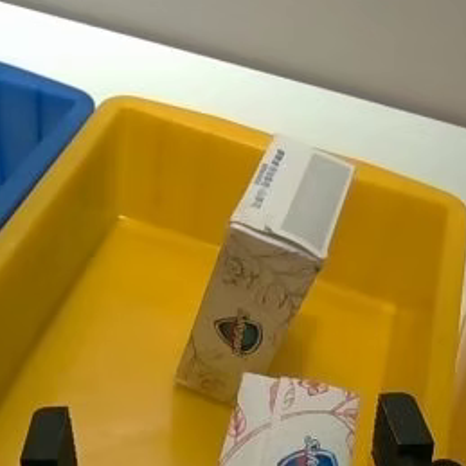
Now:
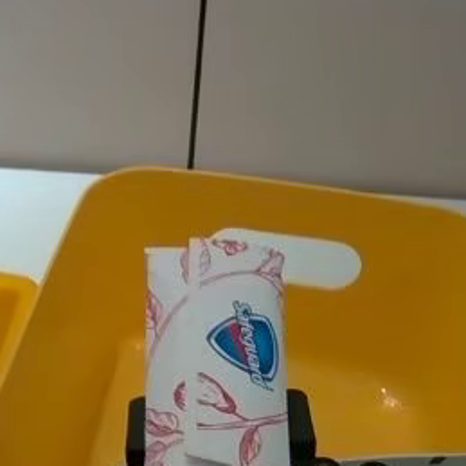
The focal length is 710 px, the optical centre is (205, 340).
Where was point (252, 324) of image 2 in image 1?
moved
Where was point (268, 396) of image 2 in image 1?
moved
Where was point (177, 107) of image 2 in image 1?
out of view
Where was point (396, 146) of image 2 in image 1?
out of view
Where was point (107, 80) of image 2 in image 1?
out of view
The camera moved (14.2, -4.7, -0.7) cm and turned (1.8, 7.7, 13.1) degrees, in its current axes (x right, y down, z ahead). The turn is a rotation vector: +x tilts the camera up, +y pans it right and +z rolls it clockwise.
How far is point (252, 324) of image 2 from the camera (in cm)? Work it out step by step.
Match in image 1: it moved, so can't triangulate
Depth ≈ 15.5 cm
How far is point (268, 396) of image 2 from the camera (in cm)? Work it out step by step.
Match in image 1: it moved, so can't triangulate
Depth ≈ 15.1 cm
